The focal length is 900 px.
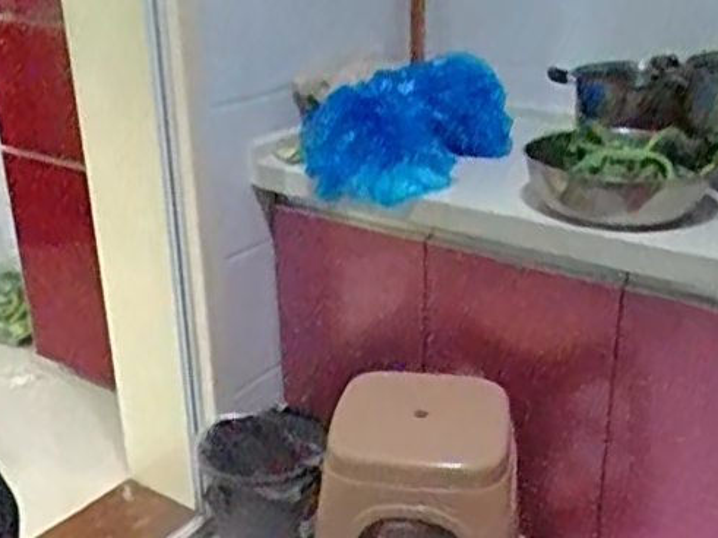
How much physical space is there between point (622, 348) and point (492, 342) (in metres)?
0.26

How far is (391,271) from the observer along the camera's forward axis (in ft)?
5.34

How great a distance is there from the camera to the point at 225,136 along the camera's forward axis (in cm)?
170.1

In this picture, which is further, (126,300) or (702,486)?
(126,300)

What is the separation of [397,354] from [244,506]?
427 millimetres

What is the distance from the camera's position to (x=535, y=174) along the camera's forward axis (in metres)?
1.38

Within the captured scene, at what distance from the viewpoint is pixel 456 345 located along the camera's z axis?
160.2 centimetres

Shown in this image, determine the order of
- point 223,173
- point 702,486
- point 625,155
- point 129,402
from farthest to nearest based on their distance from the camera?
point 129,402 > point 223,173 > point 702,486 > point 625,155

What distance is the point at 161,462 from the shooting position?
193.3 centimetres

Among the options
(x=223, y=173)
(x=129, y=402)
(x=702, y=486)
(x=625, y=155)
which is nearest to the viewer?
(x=625, y=155)

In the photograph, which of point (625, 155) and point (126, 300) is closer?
point (625, 155)

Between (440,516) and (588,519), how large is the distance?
17.17 inches

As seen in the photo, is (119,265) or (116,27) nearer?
(116,27)

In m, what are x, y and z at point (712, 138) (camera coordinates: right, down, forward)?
(0.505, -0.187, 1.283)

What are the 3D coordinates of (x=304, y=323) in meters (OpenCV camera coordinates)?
(-0.105, 0.106, 1.750)

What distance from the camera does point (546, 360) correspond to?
1570 mm

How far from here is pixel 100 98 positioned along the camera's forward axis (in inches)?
64.05

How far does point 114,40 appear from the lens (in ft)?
5.09

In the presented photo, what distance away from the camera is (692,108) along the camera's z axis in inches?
49.85

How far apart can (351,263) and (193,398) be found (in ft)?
1.35

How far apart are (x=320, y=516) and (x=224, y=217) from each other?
57.4cm

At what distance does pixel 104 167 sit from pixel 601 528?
1.15 metres

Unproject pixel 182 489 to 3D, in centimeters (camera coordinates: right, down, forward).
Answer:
(-38.4, 47.8, 196.6)
